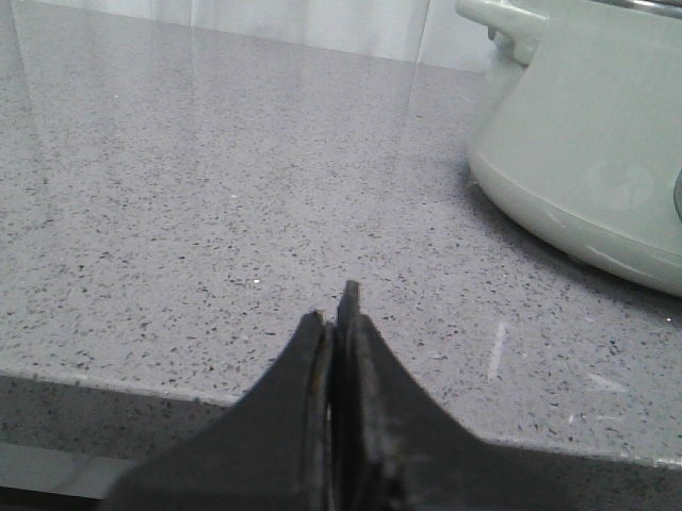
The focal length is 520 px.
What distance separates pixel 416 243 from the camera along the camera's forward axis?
11.60 inches

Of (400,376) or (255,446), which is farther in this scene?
(400,376)

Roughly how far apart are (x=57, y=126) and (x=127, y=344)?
237 millimetres

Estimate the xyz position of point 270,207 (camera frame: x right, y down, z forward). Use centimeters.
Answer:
(-4.2, -1.5, 30.8)

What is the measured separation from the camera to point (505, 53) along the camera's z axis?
0.963 ft

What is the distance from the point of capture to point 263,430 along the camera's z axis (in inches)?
2.70

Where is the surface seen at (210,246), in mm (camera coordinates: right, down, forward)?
(-66, 7, 262)

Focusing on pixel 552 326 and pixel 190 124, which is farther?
pixel 190 124

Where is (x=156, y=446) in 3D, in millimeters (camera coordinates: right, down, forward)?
(-67, 77, 189)

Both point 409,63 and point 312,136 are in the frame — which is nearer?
point 312,136

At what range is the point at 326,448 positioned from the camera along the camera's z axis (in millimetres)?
101

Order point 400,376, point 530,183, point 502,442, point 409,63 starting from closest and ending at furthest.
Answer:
point 400,376 < point 502,442 < point 530,183 < point 409,63

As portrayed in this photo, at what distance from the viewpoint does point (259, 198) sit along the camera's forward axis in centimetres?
31.5

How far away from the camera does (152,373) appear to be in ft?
0.612

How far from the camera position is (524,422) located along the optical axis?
0.191 m

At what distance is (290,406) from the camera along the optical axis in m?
0.077

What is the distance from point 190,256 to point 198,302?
37mm

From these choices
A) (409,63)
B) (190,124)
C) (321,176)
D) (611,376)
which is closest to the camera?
(611,376)

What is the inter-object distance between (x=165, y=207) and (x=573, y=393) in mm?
220

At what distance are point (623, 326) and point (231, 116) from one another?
0.327 m

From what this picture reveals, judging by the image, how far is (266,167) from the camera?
35.7 centimetres

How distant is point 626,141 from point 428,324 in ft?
0.406

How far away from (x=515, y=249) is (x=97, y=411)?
0.746ft
